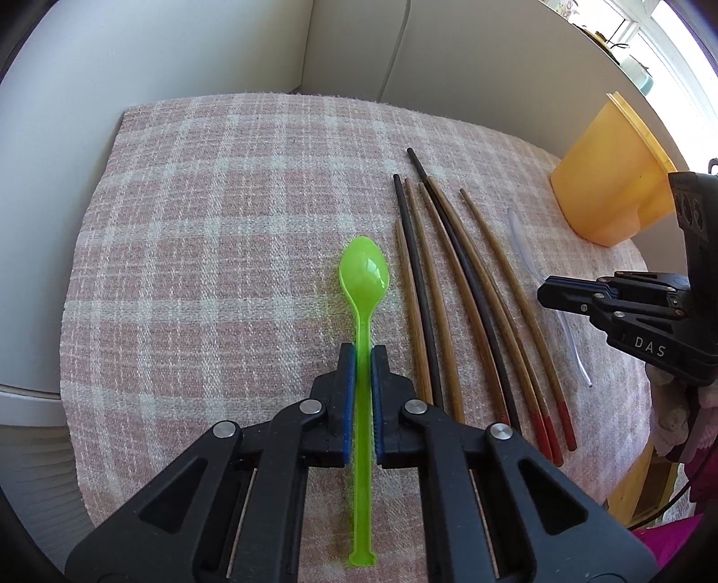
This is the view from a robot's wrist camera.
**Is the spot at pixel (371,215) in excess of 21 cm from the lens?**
nope

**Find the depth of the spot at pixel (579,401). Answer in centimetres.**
It's about 14.0 cm away.

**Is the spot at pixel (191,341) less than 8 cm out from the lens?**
nope

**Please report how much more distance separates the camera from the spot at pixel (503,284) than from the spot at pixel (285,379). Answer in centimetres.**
Around 4.7 cm deeper.

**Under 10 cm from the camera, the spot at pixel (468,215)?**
nope

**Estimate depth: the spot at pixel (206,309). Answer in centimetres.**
Roughly 11.6 cm from the viewpoint.

